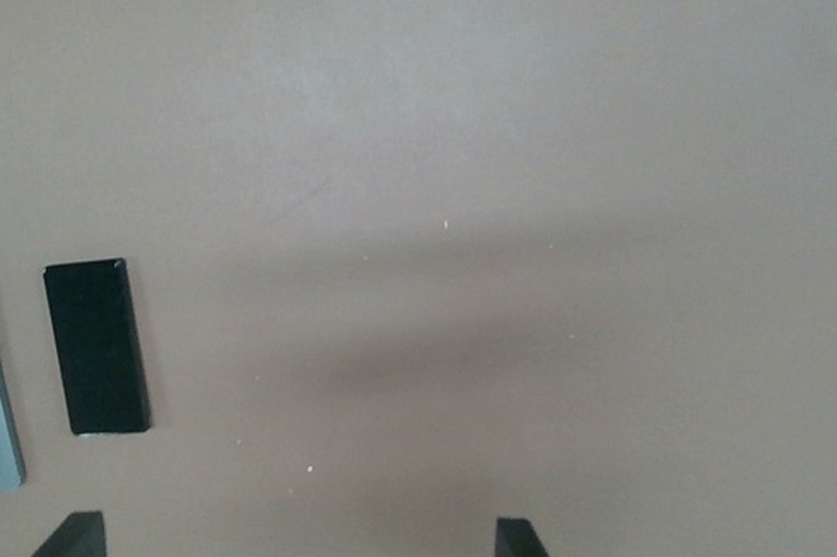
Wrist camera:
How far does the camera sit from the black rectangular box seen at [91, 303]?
about 57.6 centimetres
